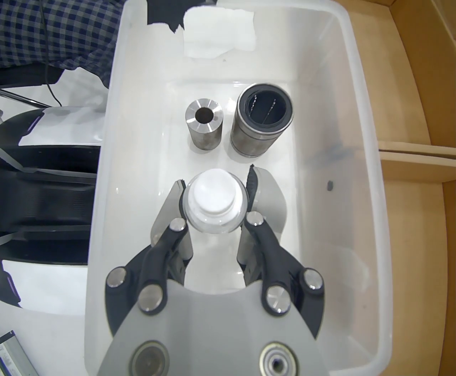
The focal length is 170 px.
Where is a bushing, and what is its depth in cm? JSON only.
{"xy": [204, 123], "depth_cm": 18.0}
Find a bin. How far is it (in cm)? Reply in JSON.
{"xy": [359, 107], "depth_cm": 12.3}
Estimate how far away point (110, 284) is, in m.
0.066
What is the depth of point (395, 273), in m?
0.194
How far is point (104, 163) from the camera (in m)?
0.111
